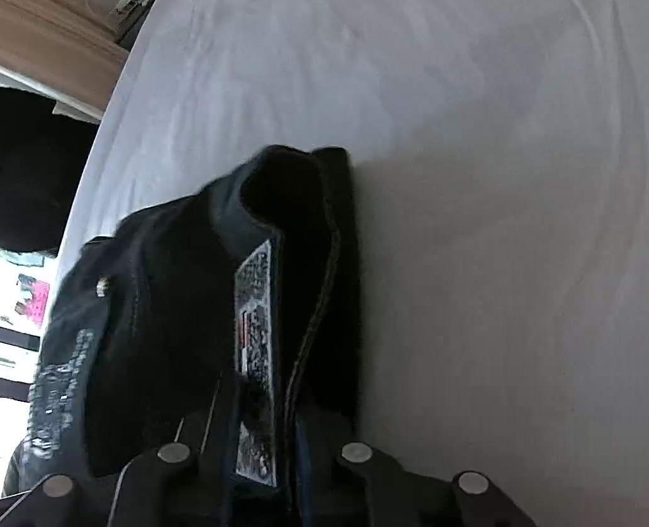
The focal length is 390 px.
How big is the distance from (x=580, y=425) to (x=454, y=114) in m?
0.13

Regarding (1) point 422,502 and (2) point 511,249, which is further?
(2) point 511,249

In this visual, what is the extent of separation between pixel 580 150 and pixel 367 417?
12.9 cm

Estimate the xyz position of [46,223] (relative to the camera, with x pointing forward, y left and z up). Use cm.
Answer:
(98.7, 86.1, 13.7)

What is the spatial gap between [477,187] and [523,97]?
0.156 ft

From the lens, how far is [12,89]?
92.0 cm

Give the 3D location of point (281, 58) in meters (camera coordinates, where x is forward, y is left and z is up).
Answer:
(0.265, 0.027, 0.156)

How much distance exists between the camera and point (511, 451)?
0.10m

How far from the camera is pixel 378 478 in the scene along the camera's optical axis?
7.2 centimetres

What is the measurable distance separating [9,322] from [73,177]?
6.270 ft

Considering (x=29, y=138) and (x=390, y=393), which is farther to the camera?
(x=29, y=138)

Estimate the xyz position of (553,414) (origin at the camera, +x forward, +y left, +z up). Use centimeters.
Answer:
(9.9, -7.3, -4.4)

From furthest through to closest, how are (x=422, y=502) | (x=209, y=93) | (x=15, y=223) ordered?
(x=15, y=223) → (x=209, y=93) → (x=422, y=502)

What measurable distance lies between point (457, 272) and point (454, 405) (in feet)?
0.15

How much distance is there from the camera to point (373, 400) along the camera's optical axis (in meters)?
0.14

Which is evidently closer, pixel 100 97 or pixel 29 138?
pixel 29 138

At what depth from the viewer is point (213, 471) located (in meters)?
0.07

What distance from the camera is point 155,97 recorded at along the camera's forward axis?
437 millimetres

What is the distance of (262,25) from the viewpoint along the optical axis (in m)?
0.31

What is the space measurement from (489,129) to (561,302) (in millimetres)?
76

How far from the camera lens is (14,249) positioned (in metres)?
0.96

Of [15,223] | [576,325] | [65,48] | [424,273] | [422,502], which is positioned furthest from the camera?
[65,48]

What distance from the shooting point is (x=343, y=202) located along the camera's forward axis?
17.0 centimetres
